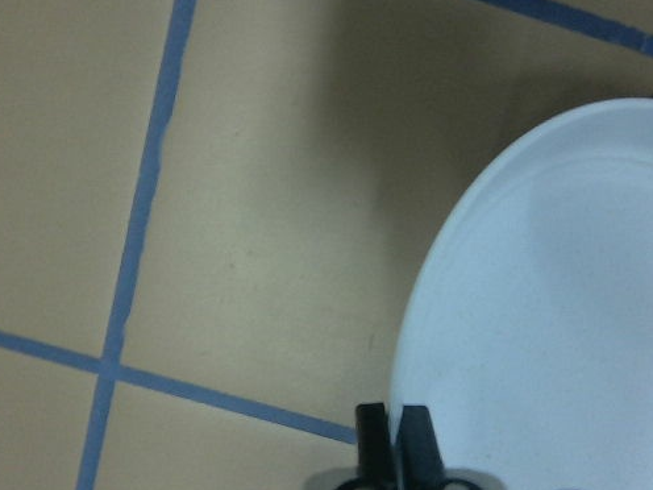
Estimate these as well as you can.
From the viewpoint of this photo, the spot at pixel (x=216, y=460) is 34.3 centimeters away.
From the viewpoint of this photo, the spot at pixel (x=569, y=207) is 20.7 centimeters away.
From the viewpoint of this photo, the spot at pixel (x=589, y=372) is 21.5 centimeters away.
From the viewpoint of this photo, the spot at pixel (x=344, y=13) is 27.5 centimeters away.
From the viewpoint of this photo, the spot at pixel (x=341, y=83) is 28.4 centimeters away.
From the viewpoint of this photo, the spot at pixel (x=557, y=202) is 20.5 centimeters away.
